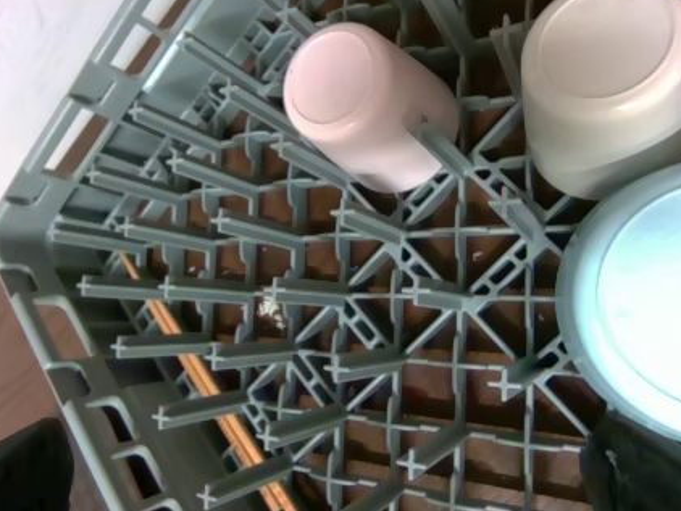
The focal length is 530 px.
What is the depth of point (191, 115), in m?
0.408
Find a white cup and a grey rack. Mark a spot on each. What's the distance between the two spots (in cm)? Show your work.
White cup: at (362, 92), depth ≈ 23.5 cm
Grey rack: at (204, 181), depth ≈ 35.9 cm
Gap in the image plane ≈ 10.0 cm
Depth gap = 35.9 - 23.5 = 12.4 cm
Total distance = √(gap in the image plane² + depth gap²) = √(10.0² + 12.4²) = 15.9 cm
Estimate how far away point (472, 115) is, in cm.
30.7
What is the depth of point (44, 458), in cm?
8.7
